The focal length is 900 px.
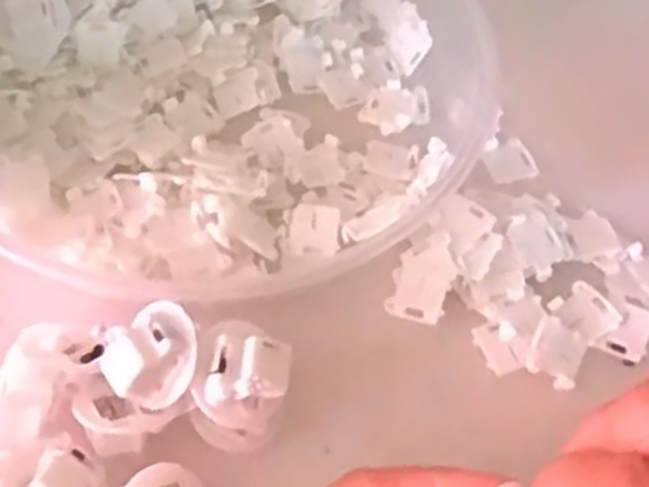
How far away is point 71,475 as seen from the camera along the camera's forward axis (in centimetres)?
26.7

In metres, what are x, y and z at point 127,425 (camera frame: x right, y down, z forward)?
(-0.060, 0.056, 0.277)

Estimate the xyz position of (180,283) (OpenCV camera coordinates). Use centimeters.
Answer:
(-5.0, 1.4, 31.6)

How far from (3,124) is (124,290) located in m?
0.090

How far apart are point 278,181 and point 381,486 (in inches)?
5.84

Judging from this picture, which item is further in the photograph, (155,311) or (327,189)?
(327,189)

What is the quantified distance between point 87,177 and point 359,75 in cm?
12.6

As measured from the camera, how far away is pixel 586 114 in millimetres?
423

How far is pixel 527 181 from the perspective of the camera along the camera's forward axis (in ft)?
1.197

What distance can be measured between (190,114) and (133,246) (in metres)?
0.073

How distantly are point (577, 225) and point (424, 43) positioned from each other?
4.06 inches

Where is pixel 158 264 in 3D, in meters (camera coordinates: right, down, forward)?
(-0.058, 0.007, 0.317)

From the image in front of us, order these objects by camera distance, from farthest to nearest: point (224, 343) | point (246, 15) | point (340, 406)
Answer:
point (246, 15) → point (340, 406) → point (224, 343)

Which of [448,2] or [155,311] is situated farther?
[448,2]

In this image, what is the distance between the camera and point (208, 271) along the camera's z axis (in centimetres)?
31.9

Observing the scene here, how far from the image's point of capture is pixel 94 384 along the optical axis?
0.285 m

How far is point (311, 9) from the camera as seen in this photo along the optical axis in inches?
15.77

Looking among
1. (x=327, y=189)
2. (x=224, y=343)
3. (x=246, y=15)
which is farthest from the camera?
(x=246, y=15)

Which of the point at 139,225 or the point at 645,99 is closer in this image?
the point at 139,225

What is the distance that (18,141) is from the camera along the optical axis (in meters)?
0.343

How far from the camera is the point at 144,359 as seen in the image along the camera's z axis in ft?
0.890

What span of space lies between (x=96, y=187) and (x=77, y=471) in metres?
0.112

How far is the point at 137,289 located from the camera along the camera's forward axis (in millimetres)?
309
